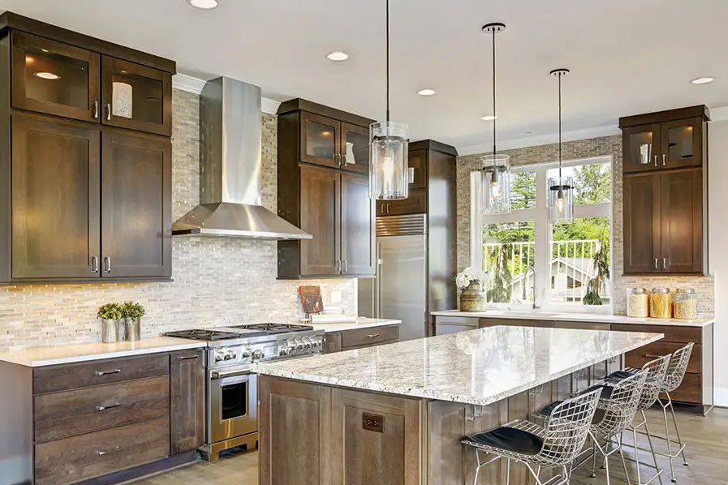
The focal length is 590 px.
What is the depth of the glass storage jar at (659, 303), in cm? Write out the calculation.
Endpoints: (660, 287), (660, 318)
Physical size: about 30.6 cm
Size in pixels = 318 - 287 = 31 px
Depth = focal length * physical size / size in pixels = 590 * 30.6 / 31 = 582.4 cm
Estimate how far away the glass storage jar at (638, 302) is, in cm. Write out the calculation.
Endpoints: (637, 287), (637, 317)
Physical size: about 30.4 cm
Size in pixels = 317 - 287 = 30 px
Depth = focal length * physical size / size in pixels = 590 * 30.4 / 30 = 597.9 cm
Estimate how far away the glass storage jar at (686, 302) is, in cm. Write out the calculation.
Endpoints: (685, 288), (685, 319)
Physical size: about 30.0 cm
Size in pixels = 319 - 288 = 31 px
Depth = focal length * physical size / size in pixels = 590 * 30.0 / 31 = 571.0 cm
